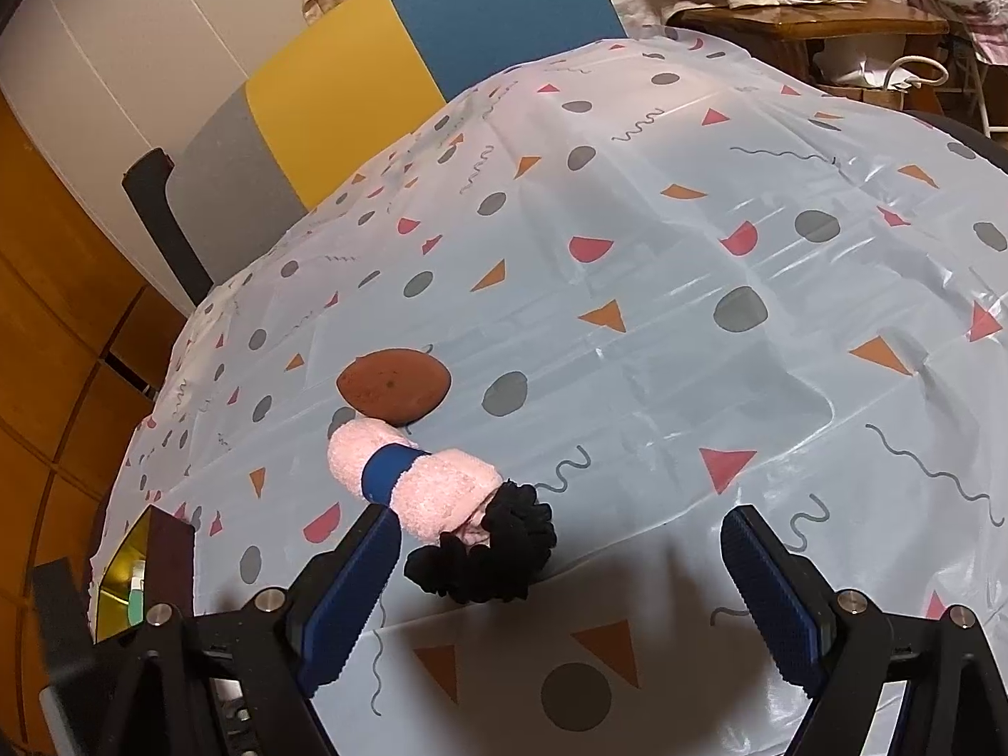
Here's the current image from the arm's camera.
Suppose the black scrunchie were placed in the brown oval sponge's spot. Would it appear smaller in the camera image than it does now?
Yes.
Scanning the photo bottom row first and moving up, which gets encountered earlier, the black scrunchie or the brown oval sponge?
The black scrunchie.
